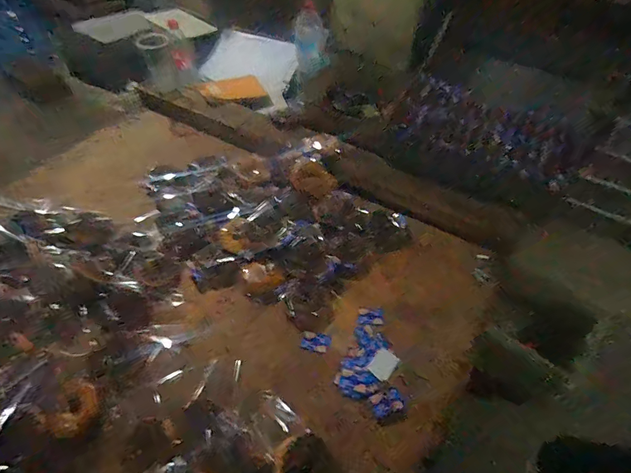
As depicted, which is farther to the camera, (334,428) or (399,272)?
(399,272)

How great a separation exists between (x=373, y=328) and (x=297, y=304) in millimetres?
158

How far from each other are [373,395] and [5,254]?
795 mm

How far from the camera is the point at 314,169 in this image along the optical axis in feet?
3.126

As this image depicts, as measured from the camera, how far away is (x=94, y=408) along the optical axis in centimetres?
63.6

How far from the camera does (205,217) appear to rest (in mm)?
877

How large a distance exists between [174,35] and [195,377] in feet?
3.323

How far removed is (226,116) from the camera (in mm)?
1121

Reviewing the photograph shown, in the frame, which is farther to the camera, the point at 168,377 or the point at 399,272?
the point at 399,272

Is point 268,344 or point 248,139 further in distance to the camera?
point 248,139

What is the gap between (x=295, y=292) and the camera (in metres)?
0.774

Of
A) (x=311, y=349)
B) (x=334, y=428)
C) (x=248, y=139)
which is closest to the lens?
(x=334, y=428)

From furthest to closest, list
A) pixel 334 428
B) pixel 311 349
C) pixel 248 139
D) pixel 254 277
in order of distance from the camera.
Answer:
pixel 248 139 > pixel 254 277 > pixel 311 349 > pixel 334 428

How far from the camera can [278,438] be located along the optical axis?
59.0 centimetres

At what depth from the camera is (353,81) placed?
40.26 inches

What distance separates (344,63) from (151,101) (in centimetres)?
59.7

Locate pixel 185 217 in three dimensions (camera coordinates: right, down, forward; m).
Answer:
(-0.301, -0.045, 0.881)

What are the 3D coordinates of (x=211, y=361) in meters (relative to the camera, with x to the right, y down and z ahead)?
(-0.195, 0.235, 0.714)

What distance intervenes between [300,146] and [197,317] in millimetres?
502

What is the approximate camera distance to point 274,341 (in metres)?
0.734

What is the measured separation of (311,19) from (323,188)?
48.8 cm

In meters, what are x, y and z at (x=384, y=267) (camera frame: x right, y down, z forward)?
(0.153, 0.069, 0.829)

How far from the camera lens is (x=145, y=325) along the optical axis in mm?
732
